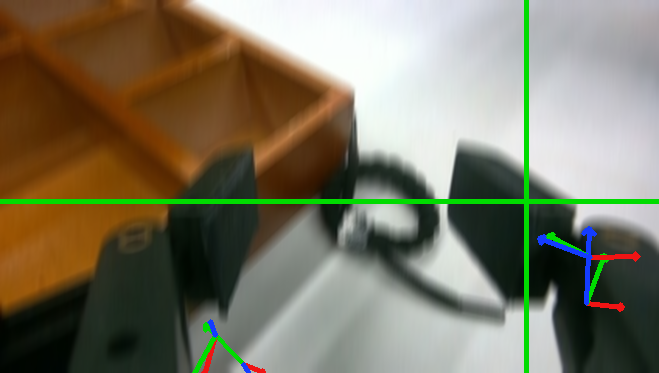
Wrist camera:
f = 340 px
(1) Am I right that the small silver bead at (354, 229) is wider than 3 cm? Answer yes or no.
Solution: no
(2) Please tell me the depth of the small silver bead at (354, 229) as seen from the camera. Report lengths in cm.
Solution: 13.9
